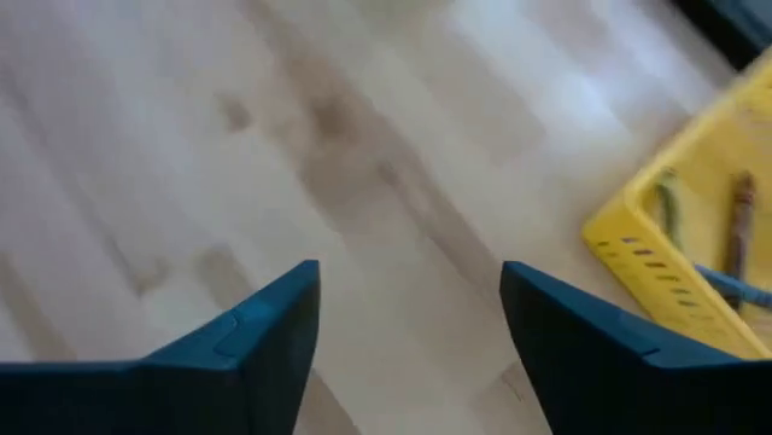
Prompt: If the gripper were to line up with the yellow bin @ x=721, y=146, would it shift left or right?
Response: right

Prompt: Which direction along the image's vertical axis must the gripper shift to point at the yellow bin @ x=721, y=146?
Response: up

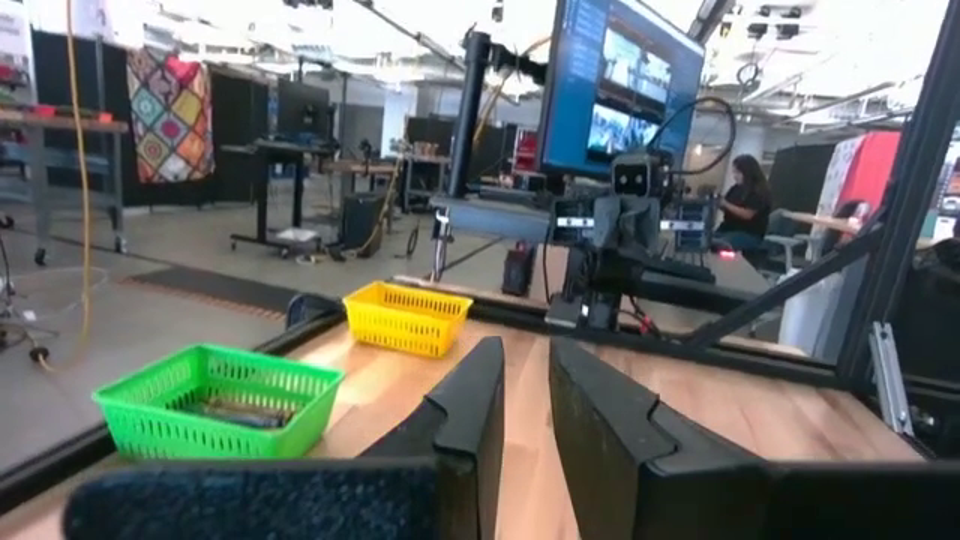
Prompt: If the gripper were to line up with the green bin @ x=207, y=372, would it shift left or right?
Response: left

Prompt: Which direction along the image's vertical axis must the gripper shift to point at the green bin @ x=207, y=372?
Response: down

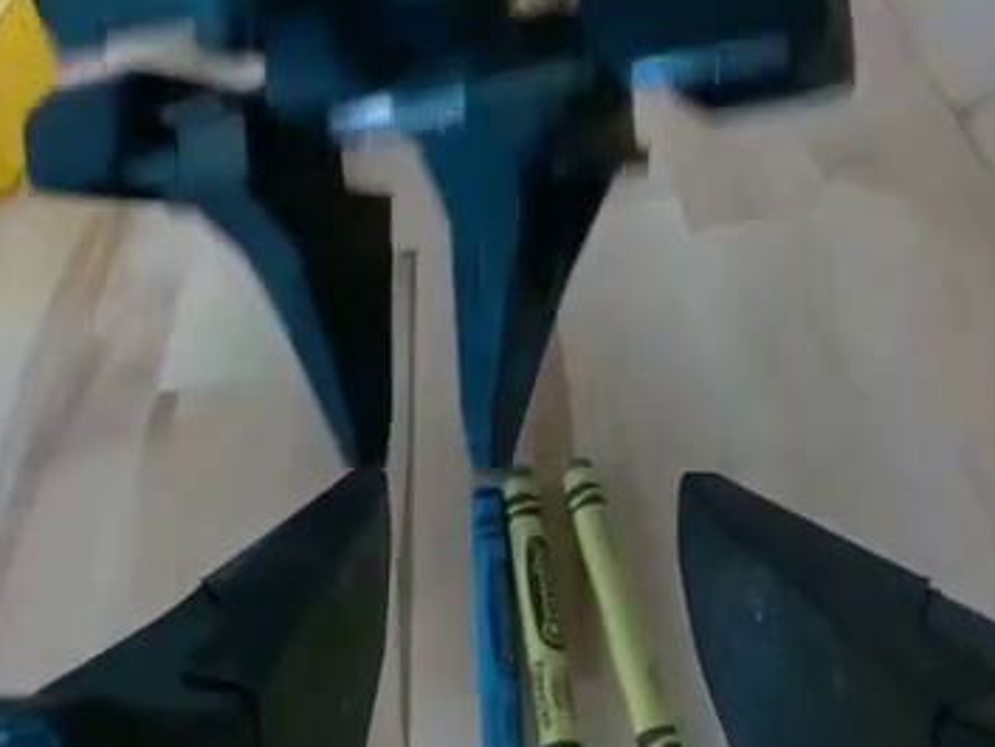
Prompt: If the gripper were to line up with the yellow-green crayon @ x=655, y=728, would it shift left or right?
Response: right

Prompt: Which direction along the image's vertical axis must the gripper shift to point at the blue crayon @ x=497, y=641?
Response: down

